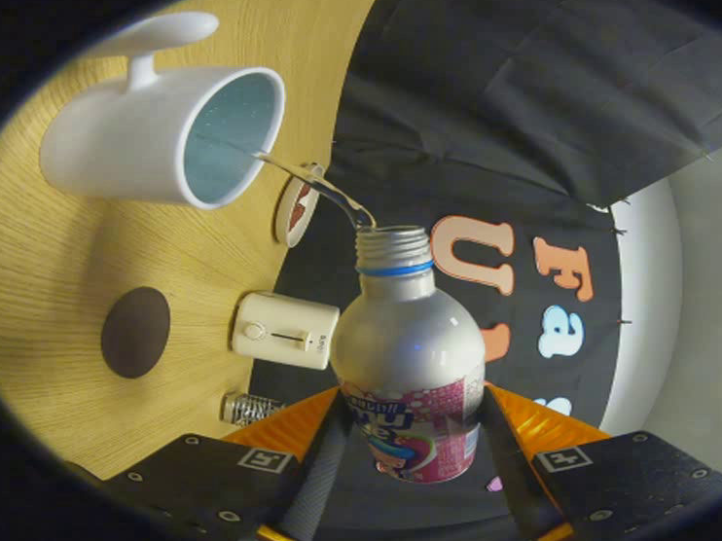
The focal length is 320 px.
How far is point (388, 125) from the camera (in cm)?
80.3
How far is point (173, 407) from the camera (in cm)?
26.4
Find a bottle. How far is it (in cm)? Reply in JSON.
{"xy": [405, 344], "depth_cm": 10.5}
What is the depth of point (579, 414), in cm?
90.3
